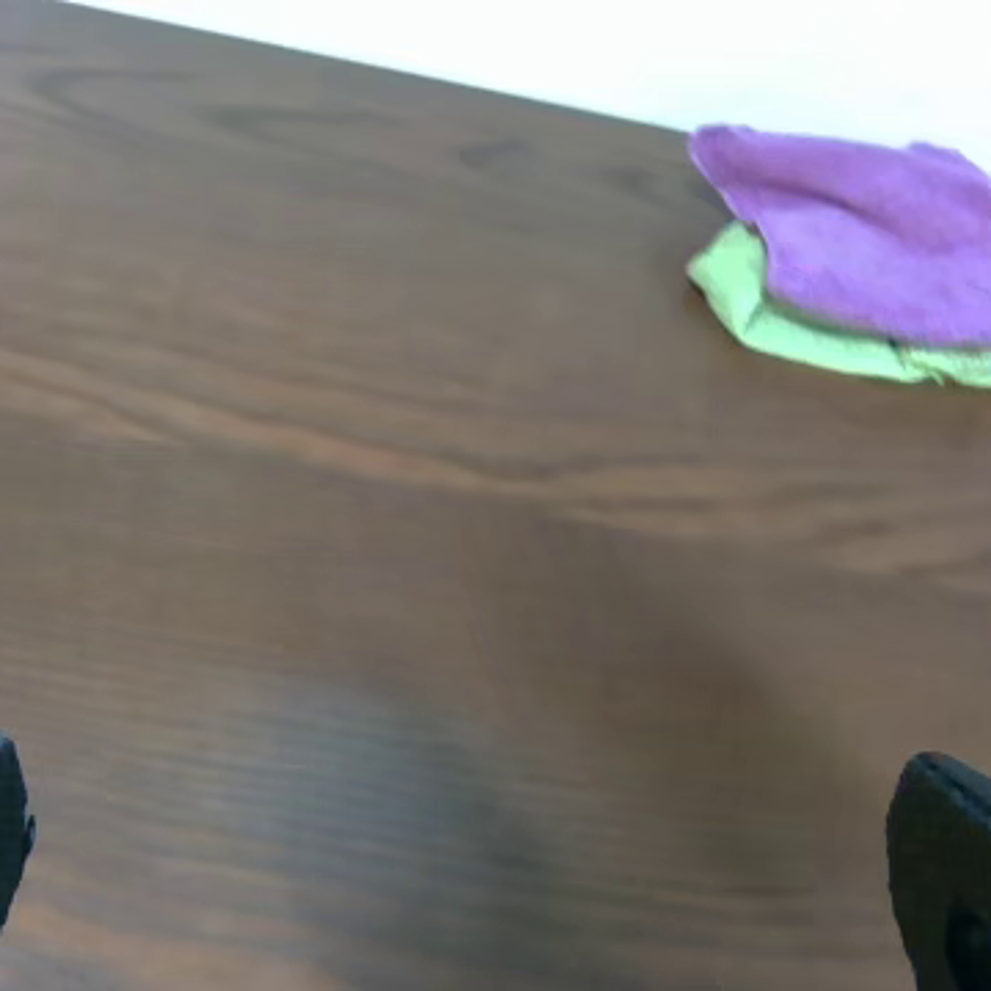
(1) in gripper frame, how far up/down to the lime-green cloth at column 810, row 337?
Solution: 0.042 m down
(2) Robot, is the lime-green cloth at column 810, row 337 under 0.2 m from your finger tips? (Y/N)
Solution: N
